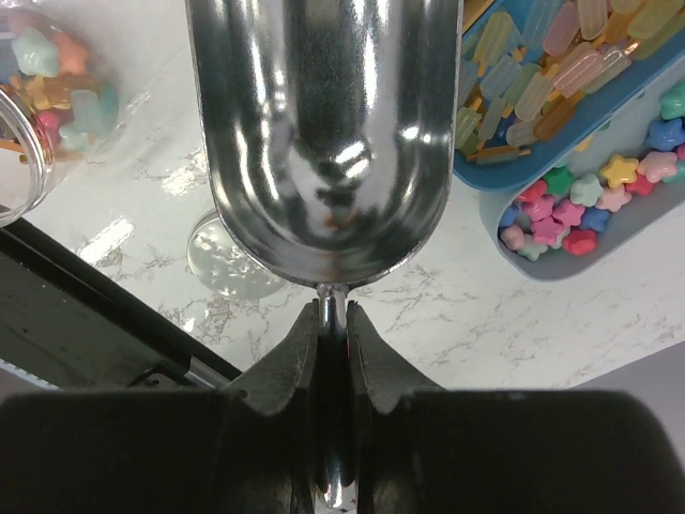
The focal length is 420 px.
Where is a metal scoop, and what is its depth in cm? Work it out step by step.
Pixel: (326, 95)
Endpoints: (211, 179), (450, 179)
Span in pixels = 450 - 211 = 239 px
Real span ≈ 6.1 cm
Depth = focal length × real span / span in pixels = 420 × 6.1 / 239 = 10.7 cm
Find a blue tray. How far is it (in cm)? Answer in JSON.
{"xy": [597, 107], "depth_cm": 25.4}
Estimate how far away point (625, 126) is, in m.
0.29
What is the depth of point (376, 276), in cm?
11.3
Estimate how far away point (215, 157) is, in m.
0.11
